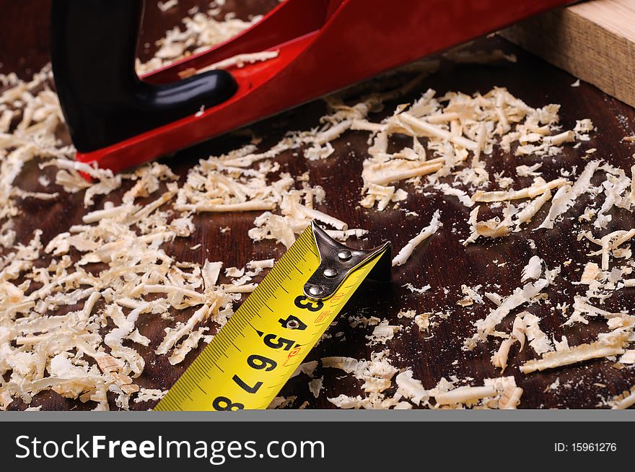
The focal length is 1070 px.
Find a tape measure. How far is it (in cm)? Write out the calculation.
Pixel: (276, 325)
Edge pixels: (154, 409), (388, 242)
Span in pixels = sqrt((388 - 154)^2 + (409 - 242)^2) = 287 px
True span ≈ 8.2 cm
Distance from the camera = focal length * true span / span in pixels = 1070 * 8.2 / 287 = 30.6 cm
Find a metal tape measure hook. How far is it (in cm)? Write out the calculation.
Pixel: (341, 264)
Edge pixels: (304, 283), (390, 253)
Span in pixels = sqrt((390 - 304)^2 + (283 - 253)^2) = 91 px
True span ≈ 2.7 cm
Distance from the camera = focal length * true span / span in pixels = 1070 * 2.7 / 91 = 31.7 cm
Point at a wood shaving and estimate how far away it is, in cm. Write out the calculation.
Pixel: (418, 239)
Edge pixels: (392, 265), (440, 212)
Span in pixels = sqrt((440 - 392)^2 + (265 - 212)^2) = 72 px
True span ≈ 2.3 cm
Distance from the camera = focal length * true span / span in pixels = 1070 * 2.3 / 72 = 34.2 cm
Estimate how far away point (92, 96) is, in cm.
39.2
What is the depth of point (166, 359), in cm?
32.3
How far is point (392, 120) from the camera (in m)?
0.398
